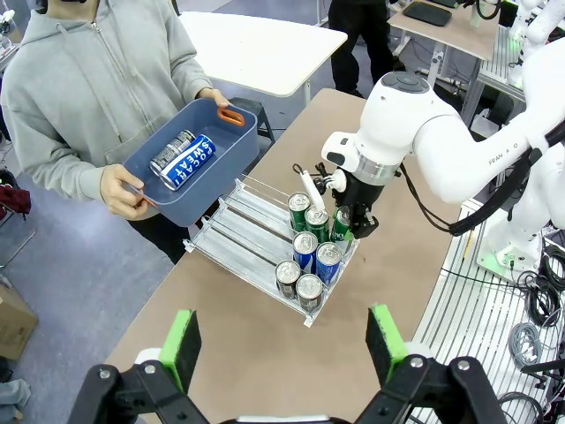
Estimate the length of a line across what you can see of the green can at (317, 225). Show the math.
Physical span ≈ 4.7 cm
Edges: (306, 225), (328, 225)
Span in the image = 328 - 306 = 22 px
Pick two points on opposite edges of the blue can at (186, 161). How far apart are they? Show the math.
Physical span ≈ 5.0 cm
Edges: (180, 154), (196, 171)
Span in the image = √((196 - 180)² + (171 - 154)²) = 23 px
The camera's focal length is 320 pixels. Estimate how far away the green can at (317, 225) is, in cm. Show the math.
Depth = focal length · physical span / span in the image = 320 · 4.7 / 22 = 68.4 cm
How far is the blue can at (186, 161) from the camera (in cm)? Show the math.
Depth = focal length · physical span / span in the image = 320 · 5.0 / 23 = 69.6 cm
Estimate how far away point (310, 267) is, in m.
0.678
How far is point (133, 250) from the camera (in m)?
1.842
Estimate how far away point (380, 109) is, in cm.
41.0
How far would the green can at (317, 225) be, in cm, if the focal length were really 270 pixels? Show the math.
Depth = focal length · physical span / span in the image = 270 · 4.7 / 22 = 57.7 cm
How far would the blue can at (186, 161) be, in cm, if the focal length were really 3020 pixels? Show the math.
Depth = focal length · physical span / span in the image = 3020 · 5.0 / 23 = 656.5 cm
